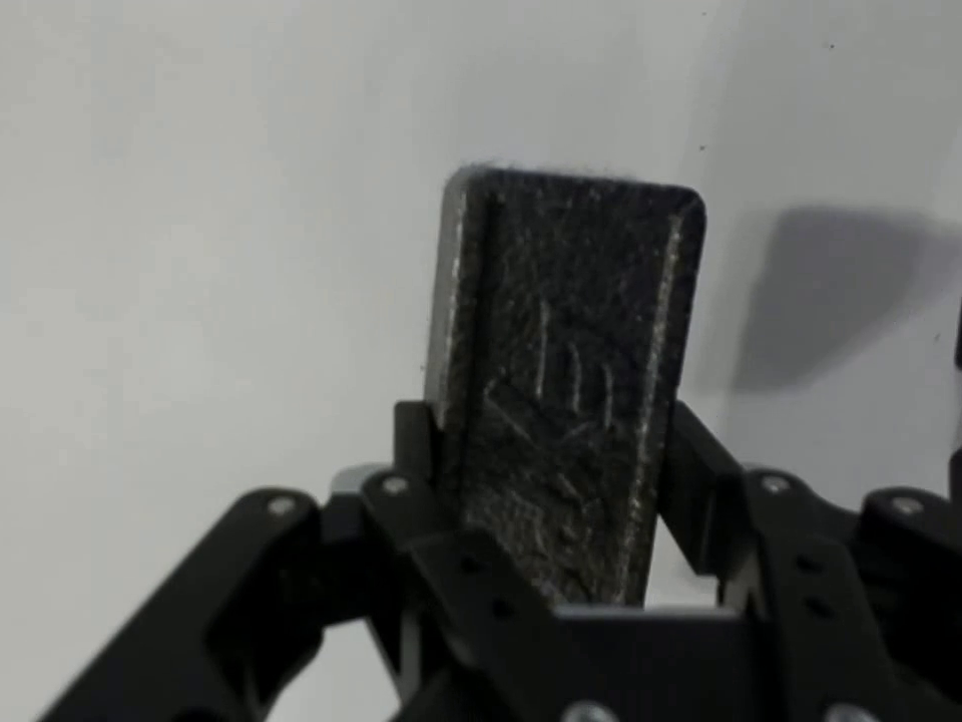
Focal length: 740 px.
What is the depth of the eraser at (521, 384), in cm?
15.3
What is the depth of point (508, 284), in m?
0.151
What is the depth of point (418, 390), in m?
0.240
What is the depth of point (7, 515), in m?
0.232
